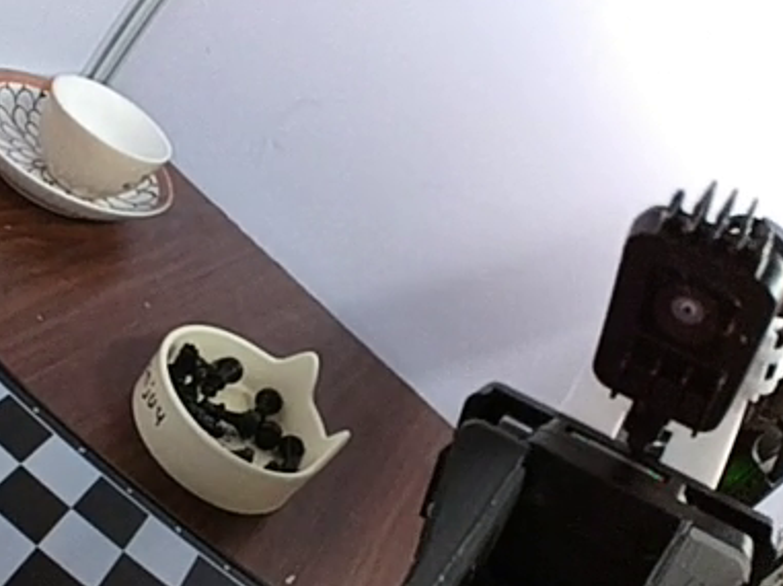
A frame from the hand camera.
The width across the cream bowl works out to 128 mm.
